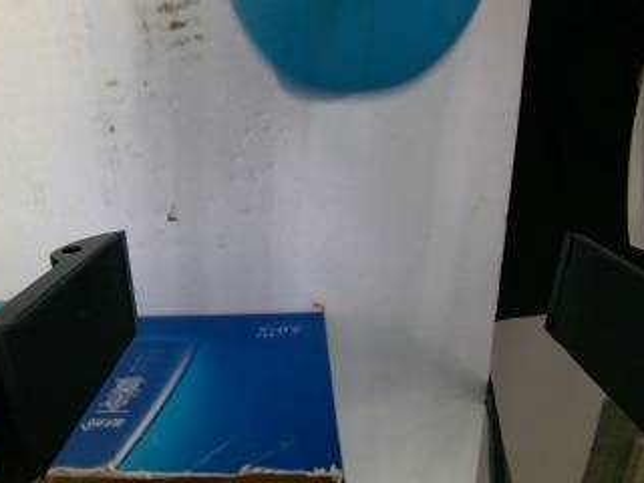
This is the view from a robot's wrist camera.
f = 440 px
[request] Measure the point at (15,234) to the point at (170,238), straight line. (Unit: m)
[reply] 0.119 m.
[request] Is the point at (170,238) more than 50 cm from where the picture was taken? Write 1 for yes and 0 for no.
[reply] 0
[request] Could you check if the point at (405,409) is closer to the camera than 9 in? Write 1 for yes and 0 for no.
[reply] 0
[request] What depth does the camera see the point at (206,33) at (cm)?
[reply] 29.1 cm.
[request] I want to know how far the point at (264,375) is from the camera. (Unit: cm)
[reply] 26.7 cm.
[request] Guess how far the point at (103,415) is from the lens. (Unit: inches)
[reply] 9.0 in.
